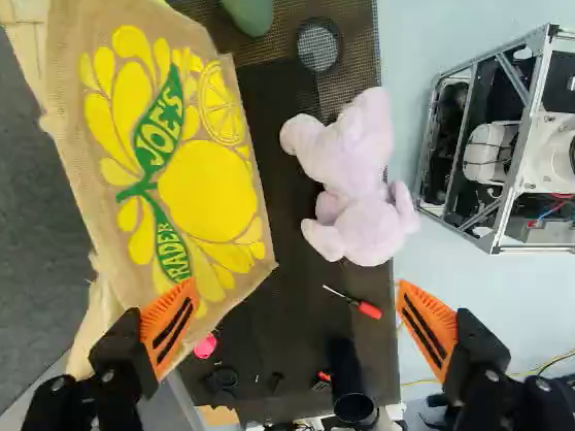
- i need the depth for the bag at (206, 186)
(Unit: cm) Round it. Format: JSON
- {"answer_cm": 41}
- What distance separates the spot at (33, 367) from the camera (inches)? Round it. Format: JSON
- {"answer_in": 15}
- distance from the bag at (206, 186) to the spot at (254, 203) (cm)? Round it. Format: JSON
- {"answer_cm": 11}
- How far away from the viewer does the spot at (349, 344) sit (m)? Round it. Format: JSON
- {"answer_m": 0.64}
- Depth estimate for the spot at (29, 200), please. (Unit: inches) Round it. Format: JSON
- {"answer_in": 17}
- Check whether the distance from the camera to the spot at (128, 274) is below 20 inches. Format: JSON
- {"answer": true}
